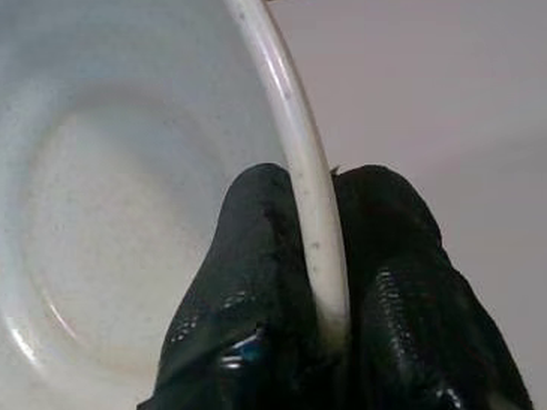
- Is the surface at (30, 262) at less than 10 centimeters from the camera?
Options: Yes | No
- No
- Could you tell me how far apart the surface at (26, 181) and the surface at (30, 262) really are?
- 2.0 centimeters
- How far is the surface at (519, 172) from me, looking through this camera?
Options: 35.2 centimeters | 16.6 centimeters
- 35.2 centimeters
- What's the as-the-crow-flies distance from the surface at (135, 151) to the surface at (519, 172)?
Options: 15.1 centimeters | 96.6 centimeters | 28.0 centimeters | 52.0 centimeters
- 28.0 centimeters
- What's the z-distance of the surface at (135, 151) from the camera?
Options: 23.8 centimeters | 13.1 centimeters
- 13.1 centimeters
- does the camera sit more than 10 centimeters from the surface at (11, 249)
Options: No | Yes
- Yes
